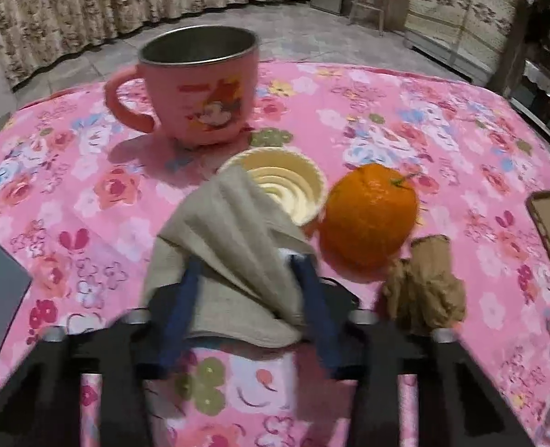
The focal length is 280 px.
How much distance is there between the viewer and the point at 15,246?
128mm

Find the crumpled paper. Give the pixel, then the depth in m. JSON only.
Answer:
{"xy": [422, 291], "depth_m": 0.101}

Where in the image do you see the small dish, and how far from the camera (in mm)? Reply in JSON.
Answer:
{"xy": [285, 185], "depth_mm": 166}

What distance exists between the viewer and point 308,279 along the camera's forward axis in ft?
0.33

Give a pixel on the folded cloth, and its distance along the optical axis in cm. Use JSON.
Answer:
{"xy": [229, 256], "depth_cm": 10.8}

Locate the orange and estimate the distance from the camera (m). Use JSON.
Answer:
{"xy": [368, 218], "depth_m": 0.125}

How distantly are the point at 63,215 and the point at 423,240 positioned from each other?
0.681 ft

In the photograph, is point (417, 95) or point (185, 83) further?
point (417, 95)

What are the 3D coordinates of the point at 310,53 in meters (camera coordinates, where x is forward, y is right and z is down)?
(1.388, 0.223, -0.949)

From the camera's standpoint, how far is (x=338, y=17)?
197.4 centimetres

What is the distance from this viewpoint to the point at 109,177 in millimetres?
167

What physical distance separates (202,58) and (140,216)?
0.389ft

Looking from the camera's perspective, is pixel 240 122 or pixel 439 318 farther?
pixel 240 122

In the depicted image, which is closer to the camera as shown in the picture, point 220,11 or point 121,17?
point 121,17

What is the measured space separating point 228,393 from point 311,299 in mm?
59

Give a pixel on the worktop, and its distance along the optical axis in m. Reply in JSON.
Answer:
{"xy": [431, 122], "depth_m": 0.232}

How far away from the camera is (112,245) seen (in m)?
0.14

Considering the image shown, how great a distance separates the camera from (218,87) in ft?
0.46

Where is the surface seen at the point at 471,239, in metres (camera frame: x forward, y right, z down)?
(0.160, 0.134, 0.014)

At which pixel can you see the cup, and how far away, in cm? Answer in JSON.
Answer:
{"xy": [197, 90], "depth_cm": 13.8}

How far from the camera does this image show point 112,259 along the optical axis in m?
0.14

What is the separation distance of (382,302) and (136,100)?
0.25m

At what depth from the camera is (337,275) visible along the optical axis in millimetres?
142
